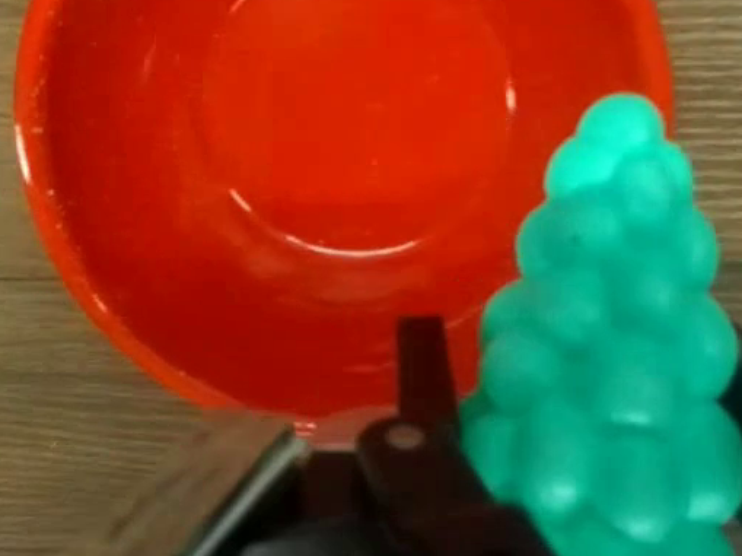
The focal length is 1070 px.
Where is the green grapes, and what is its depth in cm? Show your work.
Pixel: (615, 374)
Endpoints: (481, 358), (736, 358)
Apparent span = 736 - 481 = 255 px
Real span ≈ 3.6 cm
Depth = focal length × real span / apparent span = 1070 × 3.6 / 255 = 15.1 cm
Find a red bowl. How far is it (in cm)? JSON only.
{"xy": [346, 80], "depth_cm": 30.9}
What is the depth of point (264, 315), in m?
0.304
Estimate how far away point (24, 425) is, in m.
0.355
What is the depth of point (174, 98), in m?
0.295
